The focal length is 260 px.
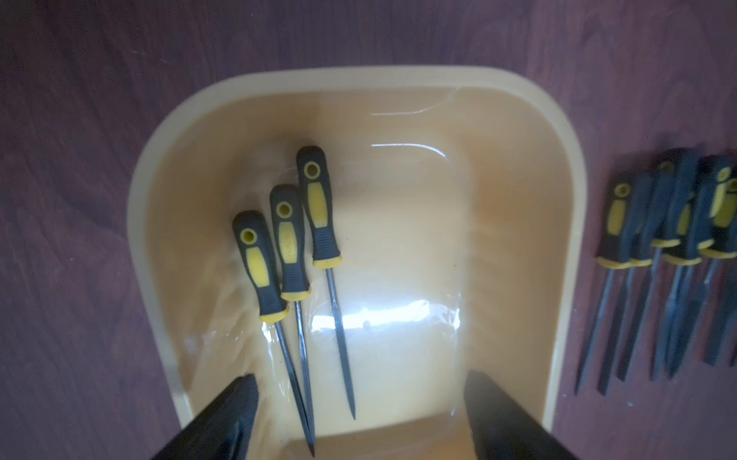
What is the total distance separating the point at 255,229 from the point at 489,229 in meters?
0.129

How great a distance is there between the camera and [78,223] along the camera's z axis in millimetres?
138

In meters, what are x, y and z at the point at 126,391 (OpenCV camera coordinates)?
(-0.152, 0.094, 0.165)

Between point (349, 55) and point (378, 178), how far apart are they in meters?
0.062

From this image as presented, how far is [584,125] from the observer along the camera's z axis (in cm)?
16.3

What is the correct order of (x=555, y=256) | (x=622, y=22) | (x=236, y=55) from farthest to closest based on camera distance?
(x=622, y=22)
(x=236, y=55)
(x=555, y=256)

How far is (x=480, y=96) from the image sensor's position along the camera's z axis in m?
0.092

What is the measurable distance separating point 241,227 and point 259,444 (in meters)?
0.137

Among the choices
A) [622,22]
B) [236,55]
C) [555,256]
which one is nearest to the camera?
[555,256]

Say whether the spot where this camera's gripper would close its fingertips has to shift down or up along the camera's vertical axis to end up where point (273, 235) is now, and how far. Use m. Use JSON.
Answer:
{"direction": "up", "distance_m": 0.050}

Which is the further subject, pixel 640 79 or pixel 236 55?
pixel 640 79

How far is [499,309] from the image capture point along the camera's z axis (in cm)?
14.5

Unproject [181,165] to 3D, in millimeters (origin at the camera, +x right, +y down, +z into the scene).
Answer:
(-63, -23, 89)

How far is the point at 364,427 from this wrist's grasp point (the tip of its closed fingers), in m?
0.130

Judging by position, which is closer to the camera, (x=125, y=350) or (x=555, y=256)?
(x=555, y=256)

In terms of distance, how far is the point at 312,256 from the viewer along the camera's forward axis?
15.8 cm

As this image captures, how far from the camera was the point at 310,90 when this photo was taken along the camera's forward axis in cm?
8.0

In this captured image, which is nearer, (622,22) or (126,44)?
(126,44)

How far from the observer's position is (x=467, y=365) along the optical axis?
0.181m

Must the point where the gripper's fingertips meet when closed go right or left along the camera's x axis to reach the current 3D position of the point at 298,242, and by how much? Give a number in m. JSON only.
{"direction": "left", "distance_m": 0.036}

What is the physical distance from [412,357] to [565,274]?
0.378 feet

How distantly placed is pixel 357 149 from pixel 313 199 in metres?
0.038

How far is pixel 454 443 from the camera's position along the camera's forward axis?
0.188 m

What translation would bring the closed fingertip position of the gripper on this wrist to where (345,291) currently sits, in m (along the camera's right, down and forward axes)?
(-0.012, -0.017, 0.071)

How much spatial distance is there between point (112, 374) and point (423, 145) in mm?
234

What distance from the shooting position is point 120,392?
0.165 m

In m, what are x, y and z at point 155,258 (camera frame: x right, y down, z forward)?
(-0.073, 0.007, 0.090)
